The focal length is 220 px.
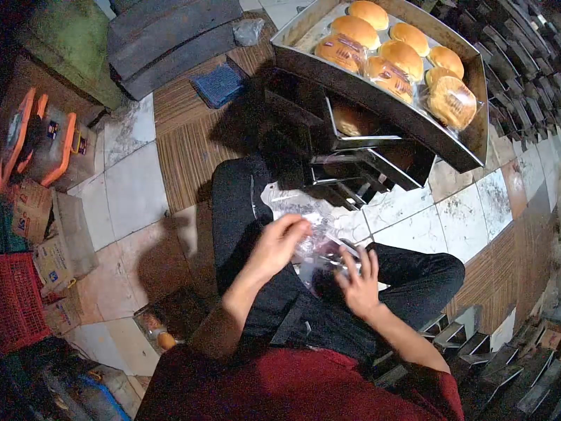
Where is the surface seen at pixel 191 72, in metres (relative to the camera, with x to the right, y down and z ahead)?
(-0.494, -0.741, 0.916)

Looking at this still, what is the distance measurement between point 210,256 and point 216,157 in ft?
1.360

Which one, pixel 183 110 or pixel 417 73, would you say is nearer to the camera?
pixel 417 73

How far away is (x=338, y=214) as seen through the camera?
0.870m

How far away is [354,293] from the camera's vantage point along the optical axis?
0.373 m

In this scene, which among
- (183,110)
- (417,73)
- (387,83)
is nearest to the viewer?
(387,83)

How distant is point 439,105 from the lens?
29.3 centimetres

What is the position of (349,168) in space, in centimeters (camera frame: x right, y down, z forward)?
(21.3, -13.2, 63.5)

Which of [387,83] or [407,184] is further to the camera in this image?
[407,184]

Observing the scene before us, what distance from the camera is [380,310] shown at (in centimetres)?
36.4

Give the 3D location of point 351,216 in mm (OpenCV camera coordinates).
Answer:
(297, 25, 873)

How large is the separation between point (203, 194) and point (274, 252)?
669 millimetres

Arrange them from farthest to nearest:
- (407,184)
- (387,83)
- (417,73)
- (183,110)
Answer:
(183,110) → (407,184) → (417,73) → (387,83)

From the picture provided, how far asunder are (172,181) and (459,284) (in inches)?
43.83

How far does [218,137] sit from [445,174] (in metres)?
1.124

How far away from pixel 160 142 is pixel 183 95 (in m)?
0.272

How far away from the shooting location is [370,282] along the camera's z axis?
0.374 m

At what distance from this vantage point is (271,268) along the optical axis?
0.303 meters

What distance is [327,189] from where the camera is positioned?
858 millimetres

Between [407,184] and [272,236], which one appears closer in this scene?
[272,236]

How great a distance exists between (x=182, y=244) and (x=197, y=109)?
2.056 ft

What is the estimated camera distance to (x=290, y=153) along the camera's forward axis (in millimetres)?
879

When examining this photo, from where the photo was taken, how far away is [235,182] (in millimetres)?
878
